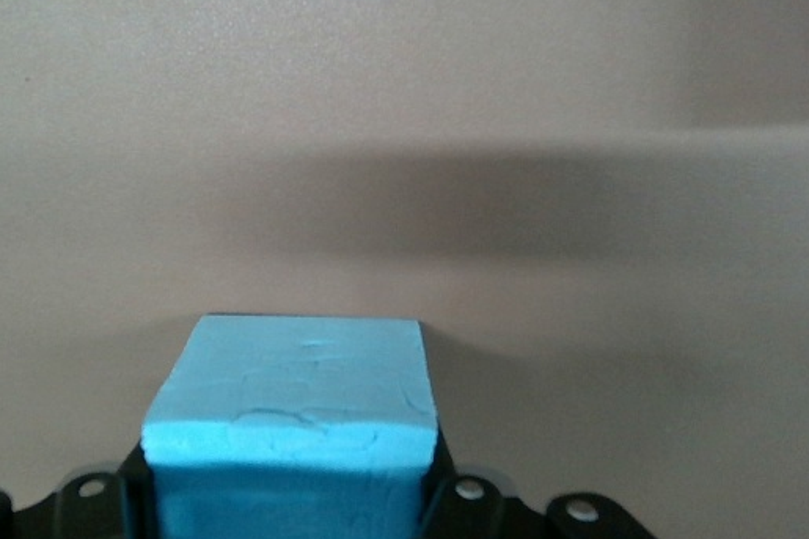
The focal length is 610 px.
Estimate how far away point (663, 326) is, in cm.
17.5
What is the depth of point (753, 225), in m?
0.167
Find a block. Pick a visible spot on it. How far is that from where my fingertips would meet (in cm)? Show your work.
Where the fingertips would meet: pixel (303, 432), depth ≈ 16.4 cm
Block: pixel (288, 437), depth ≈ 11.5 cm
Forward = object depth - fingertip depth = 11.5 - 16.4 = -4.9 cm
Right of the fingertips ≈ 0.0 cm
Down from the fingertips ≈ -1.7 cm
Straight-line distance = √(forward² + right² + down²) = √((-4.9)² + 0.0² + (-1.7)²) = 5.2 cm
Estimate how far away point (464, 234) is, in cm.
17.4
